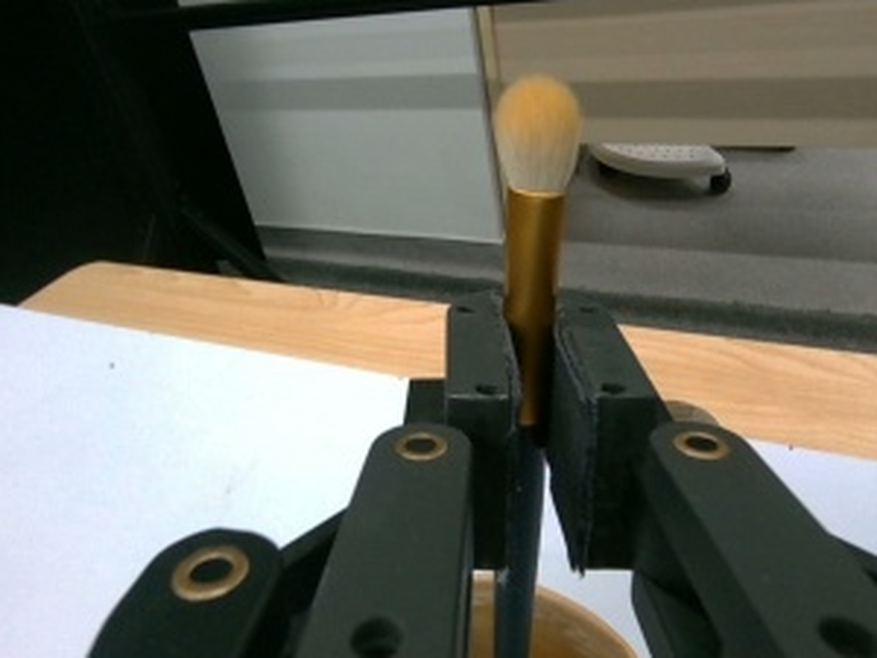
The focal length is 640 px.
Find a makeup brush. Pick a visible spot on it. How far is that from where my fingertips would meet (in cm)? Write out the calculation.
Where the fingertips would meet: pixel (516, 343), depth ≈ 11.2 cm
Makeup brush: pixel (539, 109), depth ≈ 8.7 cm
Ahead = object depth - fingertip depth = 8.7 - 11.2 = -2.5 cm
Right of the fingertips ≈ 0.1 cm
Down from the fingertips ≈ -3.3 cm
Distance = √(ahead² + right² + down²) = √((-2.5)² + 0.1² + (-3.3)²) = 4.1 cm
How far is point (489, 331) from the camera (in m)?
0.095
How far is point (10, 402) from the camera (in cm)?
39.9
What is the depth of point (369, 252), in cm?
170.5
